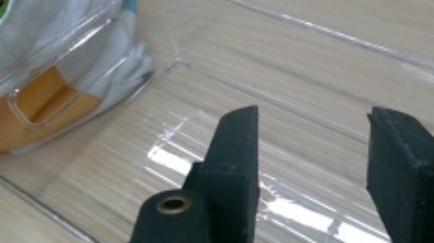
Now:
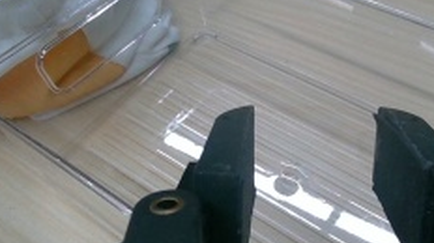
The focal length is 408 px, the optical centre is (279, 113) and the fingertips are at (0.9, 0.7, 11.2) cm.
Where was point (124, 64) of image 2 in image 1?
[99, 95]
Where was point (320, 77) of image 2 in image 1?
[288, 100]
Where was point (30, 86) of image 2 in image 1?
[7, 122]
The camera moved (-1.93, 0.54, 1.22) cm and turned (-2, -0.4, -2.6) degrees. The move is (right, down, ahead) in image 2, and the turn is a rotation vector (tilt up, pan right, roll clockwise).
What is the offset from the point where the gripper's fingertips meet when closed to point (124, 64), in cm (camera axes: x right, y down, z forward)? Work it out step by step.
Match in image 1: (99, 95)
Lens distortion: small
Corrected for the turn = (99, 95) rotated by (2, 0.4, 2.6) degrees = (103, 73)
Disparity in x = 103 - 124 = -21 px
Pixels from centre = 103 - 279 = -176 px
Depth = (focal length * move right - pixels from centre * move ahead) / disparity = (408 * (-1.93) - (-176) * 1.22) / (-21) = (-787.44 - (-214.72)) / (-21) = -572.72 / (-21) = 27.3 cm
Right of the camera = (x - centre x) * depth / focal length = (124 - 279) * 27.3 / 408 = -10.4 cm
Down from the camera = (y - centre y) * depth / focal length = (64 - 113) * 27.3 / 408 = -3.3 cm
Offset = (right, down, depth) - fingertips = (-10.4, -3.3, 27.3) - (0.9, 0.7, 11.2) = (-11.3, -4.0, 16.1) cm
Between the fingers? no
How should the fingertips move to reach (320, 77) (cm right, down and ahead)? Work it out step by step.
Match in image 1: (288, 100)
Lens distortion: small
Corrected for the turn = (288, 100) rotated by (2, 0.4, 2.6) degrees = (292, 86)
Disparity in x = 292 - 320 = -28 px
Pixels from centre = 292 - 279 = 13 px
Depth = (focal length * move right - pixels from centre * move ahead) / disparity = (408 * (-1.93) - 13 * 1.22) / (-28) = (-787.44 - 15.86) / (-28) = -803.3 / (-28) = 28.7 cm
Right of the camera = (x - centre x) * depth / focal length = (320 - 279) * 28.7 / 408 = 2.9 cm
Down from the camera = (y - centre y) * depth / focal length = (77 - 113) * 28.7 / 408 = -2.5 cm
Offset = (right, down, depth) - fingertips = (2.9, -2.5, 28.7) - (0.9, 0.7, 11.2) = (2.0, -3.2, 17.5) cm
Between the fingers? no
